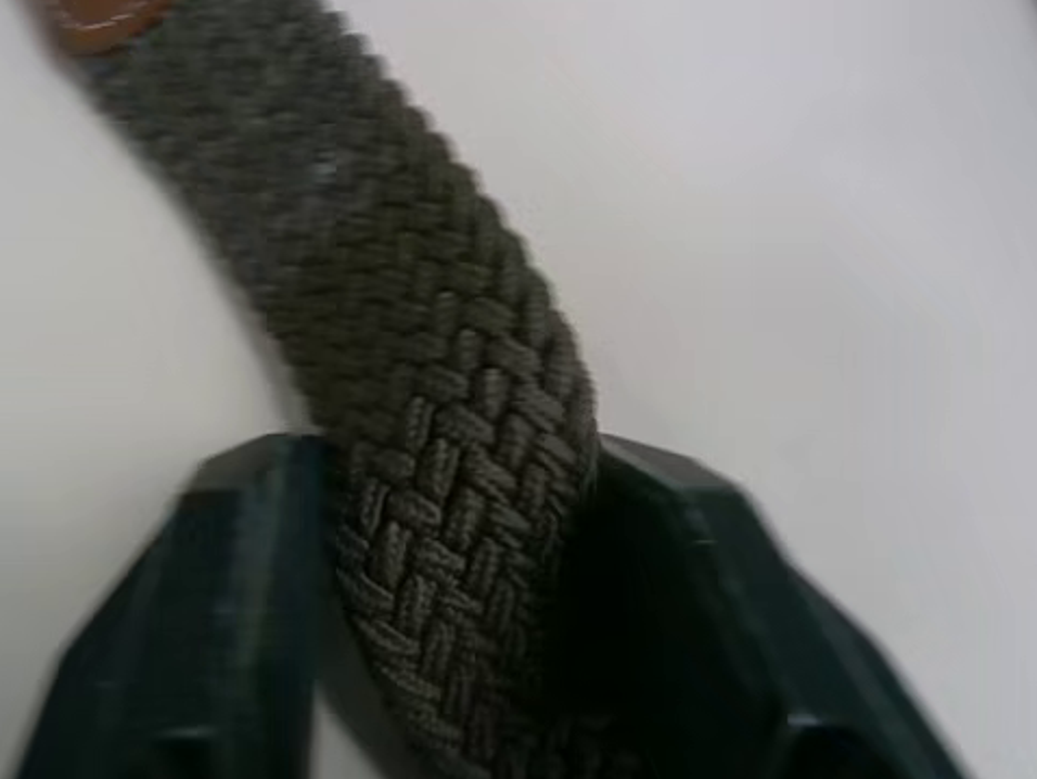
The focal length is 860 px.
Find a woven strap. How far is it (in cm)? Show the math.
Pixel: (402, 304)
Edge pixels: (337, 497), (586, 378)
Size in the image = √((586 - 337)² + (497 - 378)²) = 276 px
Real size ≈ 2.6 cm
Depth = focal length × real size / size in the image = 860 × 2.6 / 276 = 8.1 cm
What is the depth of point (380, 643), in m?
0.077
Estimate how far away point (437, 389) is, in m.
0.080
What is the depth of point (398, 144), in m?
0.092
